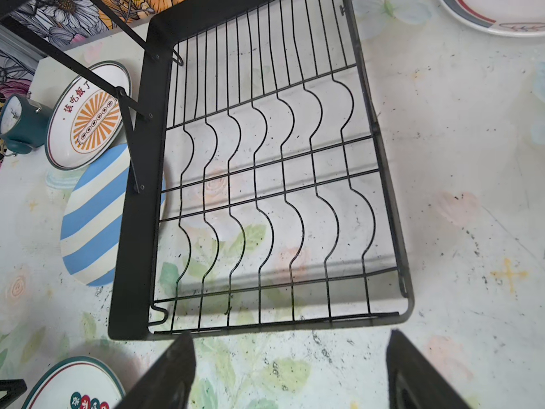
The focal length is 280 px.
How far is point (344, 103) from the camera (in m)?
0.327
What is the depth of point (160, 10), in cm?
56.1
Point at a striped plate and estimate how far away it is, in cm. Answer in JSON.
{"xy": [93, 212], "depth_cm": 42.9}
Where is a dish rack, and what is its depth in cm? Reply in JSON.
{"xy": [266, 243], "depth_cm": 31.1}
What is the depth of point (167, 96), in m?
0.407
